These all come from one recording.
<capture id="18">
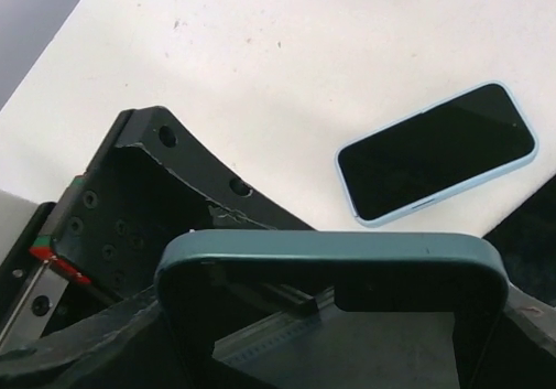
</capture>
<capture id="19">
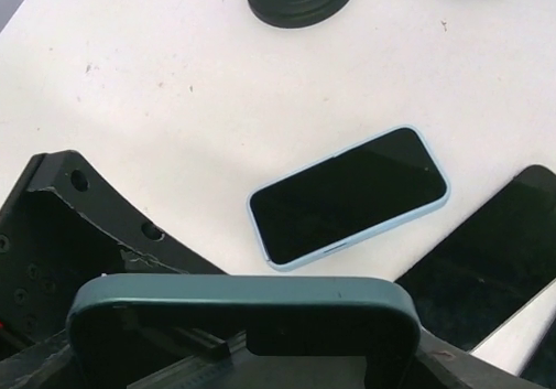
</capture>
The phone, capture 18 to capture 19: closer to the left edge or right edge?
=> left edge
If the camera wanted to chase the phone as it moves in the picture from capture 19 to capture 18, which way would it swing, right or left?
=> right
